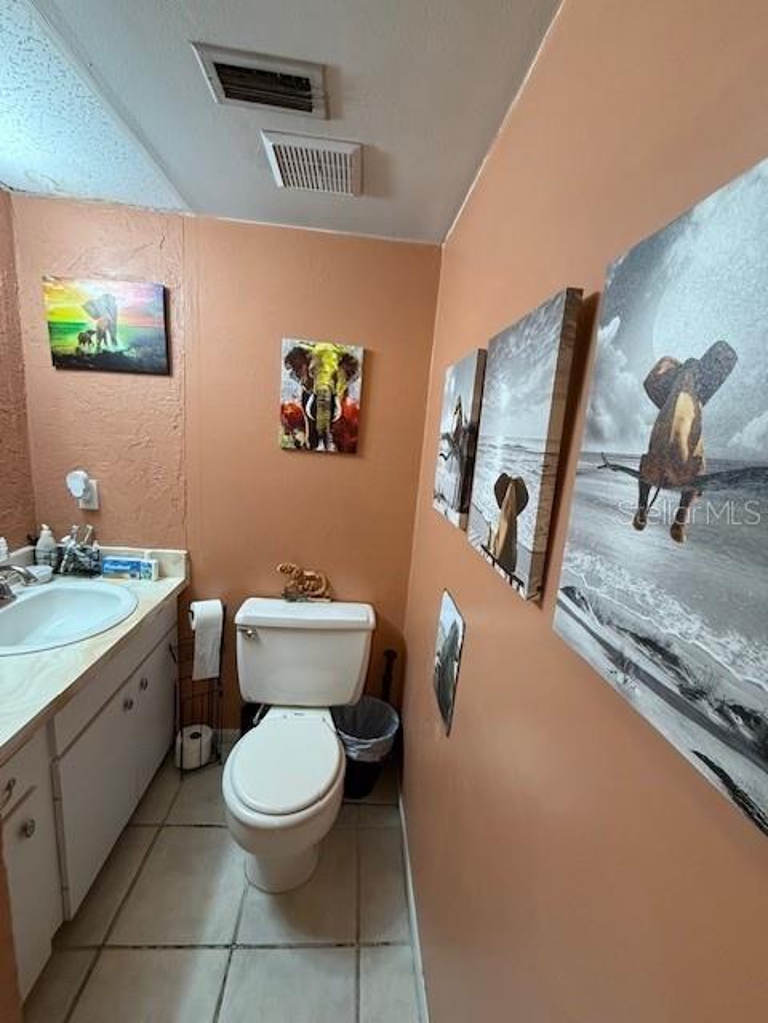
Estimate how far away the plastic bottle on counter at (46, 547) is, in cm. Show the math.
Endpoints: (46, 524), (46, 566)
Real span ≈ 16.3 cm
Span in pixels = 566 − 524 = 42 px
Focal length ≈ 420 px
Distance = focal length × real span ÷ span in pixels = 420 × 16.3 ÷ 42 = 163.0 cm
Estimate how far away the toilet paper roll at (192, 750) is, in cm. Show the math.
Endpoints: (193, 724), (193, 770)
Real span ≈ 20.0 cm
Span in pixels = 770 − 724 = 46 px
Distance = focal length × real span ÷ span in pixels = 420 × 20.0 ÷ 46 = 182.6 cm
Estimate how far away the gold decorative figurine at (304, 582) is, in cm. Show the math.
Endpoints: (282, 588), (331, 588)
Real span ≈ 21.3 cm
Span in pixels = 331 − 282 = 49 px
Distance = focal length × real span ÷ span in pixels = 420 × 21.3 ÷ 49 = 182.6 cm
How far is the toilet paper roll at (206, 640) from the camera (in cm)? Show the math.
Endpoints: (206, 599), (206, 680)
Real span ≈ 32.8 cm
Span in pixels = 680 − 599 = 81 px
Distance = focal length × real span ÷ span in pixels = 420 × 32.8 ÷ 81 = 170.1 cm
